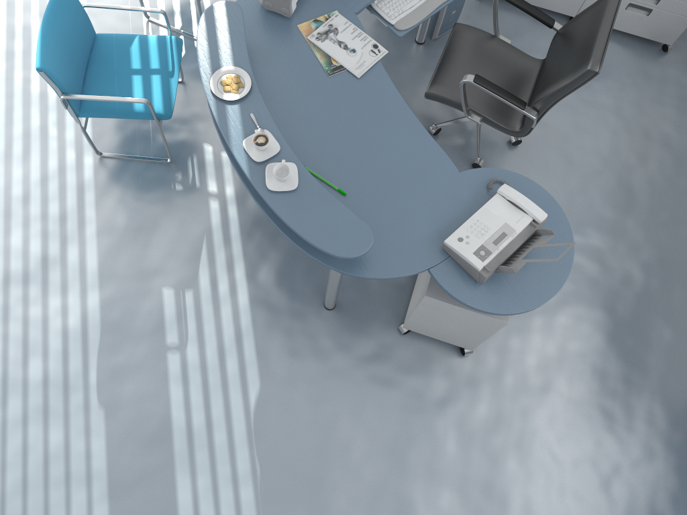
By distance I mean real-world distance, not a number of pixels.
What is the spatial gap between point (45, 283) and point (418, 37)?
2.47 m

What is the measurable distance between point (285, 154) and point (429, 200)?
1.96 ft

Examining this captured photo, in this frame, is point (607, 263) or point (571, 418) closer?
point (571, 418)

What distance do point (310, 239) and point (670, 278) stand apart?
2.14m

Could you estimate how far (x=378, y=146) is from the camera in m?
2.44

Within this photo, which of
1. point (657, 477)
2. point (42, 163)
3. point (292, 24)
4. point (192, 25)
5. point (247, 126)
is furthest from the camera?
point (192, 25)

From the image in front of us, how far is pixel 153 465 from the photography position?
2652mm

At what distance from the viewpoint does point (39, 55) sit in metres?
2.53

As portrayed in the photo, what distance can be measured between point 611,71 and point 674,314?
1531 mm

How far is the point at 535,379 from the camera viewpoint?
292 cm

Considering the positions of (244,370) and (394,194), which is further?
(244,370)

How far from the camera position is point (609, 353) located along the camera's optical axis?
9.83ft

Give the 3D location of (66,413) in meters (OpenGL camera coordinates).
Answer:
(-1.26, -0.71, -2.70)

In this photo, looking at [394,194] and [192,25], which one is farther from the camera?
[192,25]

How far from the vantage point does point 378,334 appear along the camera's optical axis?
2940 millimetres

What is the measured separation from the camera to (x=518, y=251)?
7.49ft

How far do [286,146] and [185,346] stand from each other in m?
1.17

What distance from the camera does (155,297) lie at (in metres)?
2.92

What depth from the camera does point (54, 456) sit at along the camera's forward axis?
263 cm

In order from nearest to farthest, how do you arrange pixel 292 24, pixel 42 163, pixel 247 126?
pixel 247 126 → pixel 292 24 → pixel 42 163

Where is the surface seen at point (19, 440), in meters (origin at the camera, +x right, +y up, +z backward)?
(-1.44, -0.81, -2.65)

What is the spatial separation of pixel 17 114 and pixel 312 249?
6.68ft

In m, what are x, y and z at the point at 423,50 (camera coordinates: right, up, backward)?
(0.48, 1.24, -3.57)
